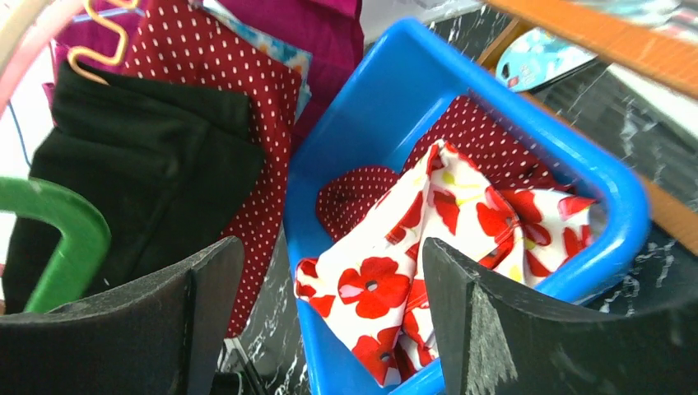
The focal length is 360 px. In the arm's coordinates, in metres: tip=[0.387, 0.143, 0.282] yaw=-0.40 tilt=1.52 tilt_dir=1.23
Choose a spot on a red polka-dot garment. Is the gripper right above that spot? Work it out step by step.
Red polka-dot garment: at (188, 51)
Spot straight below the gripper: (585, 339)
Offset right in the picture: about -0.134 m
Offset up in the picture: about 0.237 m
Picture right, in the arm's axes = (cos(yaw), sin(yaw)) = (cos(-0.40), sin(-0.40)) = (0.921, -0.389)
Picture up, in the arm's axes = (-sin(yaw), cos(yaw)) = (0.389, 0.921)
Move = offset right * picture right + offset up * picture up = -0.134 * (0.921, -0.389) + 0.237 * (0.389, 0.921) = (-0.031, 0.270) m
Target = tip + move = (0.387, 0.143) + (-0.031, 0.270) = (0.356, 0.413) m
Distance to move = sqrt((-0.031)^2 + 0.270^2) = 0.272 m
Lined up (within 0.02 m)? 0.272 >= 0.02, so no
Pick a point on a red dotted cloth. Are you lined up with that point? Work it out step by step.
Red dotted cloth: at (512, 168)
Spot straight below the gripper: (585, 339)
Offset right in the picture: about 0.008 m, ignoring height (the point only appears left of the landing spot because of the viewpoint)
Offset up in the picture: about 0.152 m
Picture right, in the arm's axes = (cos(yaw), sin(yaw)) = (cos(-0.40), sin(-0.40)) = (0.921, -0.389)
Picture up, in the arm's axes = (-sin(yaw), cos(yaw)) = (0.389, 0.921)
Move = offset right * picture right + offset up * picture up = 0.008 * (0.921, -0.389) + 0.152 * (0.389, 0.921) = (0.066, 0.137) m
Target = tip + move = (0.387, 0.143) + (0.066, 0.137) = (0.453, 0.280) m
Distance to move = sqrt(0.066^2 + 0.137^2) = 0.152 m
Lined up (within 0.02 m)? 0.152 >= 0.02, so no
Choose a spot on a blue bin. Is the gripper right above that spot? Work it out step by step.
Blue bin: at (413, 74)
Spot straight below the gripper: (585, 339)
Offset right in the picture: about -0.060 m
Offset up in the picture: about 0.350 m
Picture right, in the arm's axes = (cos(yaw), sin(yaw)) = (cos(-0.40), sin(-0.40)) = (0.921, -0.389)
Picture up, in the arm's axes = (-sin(yaw), cos(yaw)) = (0.389, 0.921)
Move = offset right * picture right + offset up * picture up = -0.060 * (0.921, -0.389) + 0.350 * (0.389, 0.921) = (0.081, 0.346) m
Target = tip + move = (0.387, 0.143) + (0.081, 0.346) = (0.468, 0.489) m
Distance to move = sqrt(0.081^2 + 0.346^2) = 0.355 m
Lined up (within 0.02 m)? 0.355 >= 0.02, so no
